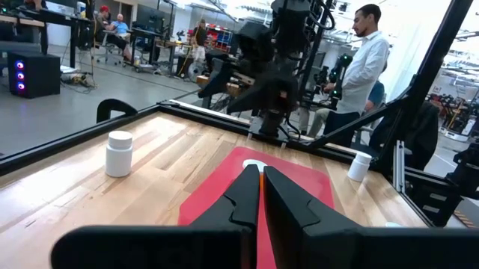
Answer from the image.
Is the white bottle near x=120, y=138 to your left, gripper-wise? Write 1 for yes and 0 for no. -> 1
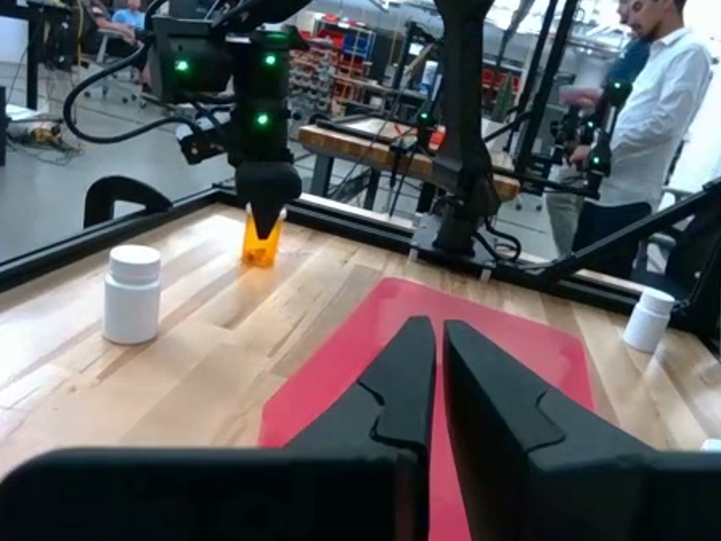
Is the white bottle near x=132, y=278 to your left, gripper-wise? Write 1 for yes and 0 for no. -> 1
